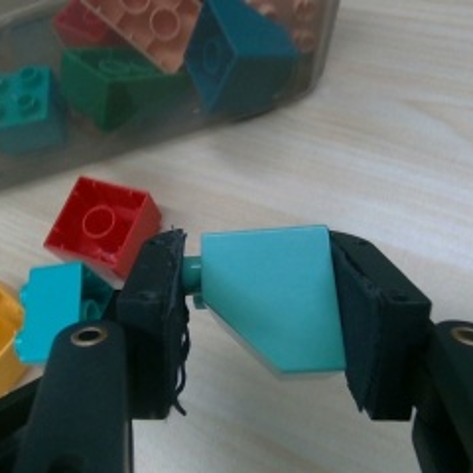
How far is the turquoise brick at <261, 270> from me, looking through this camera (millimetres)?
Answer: Roughly 98 millimetres.
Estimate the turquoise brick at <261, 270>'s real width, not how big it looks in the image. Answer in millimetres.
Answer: Roughly 28 millimetres.
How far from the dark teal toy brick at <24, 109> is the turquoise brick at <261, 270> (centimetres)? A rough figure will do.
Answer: Roughly 11 centimetres.
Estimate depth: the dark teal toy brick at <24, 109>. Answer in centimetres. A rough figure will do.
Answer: Roughly 15 centimetres.
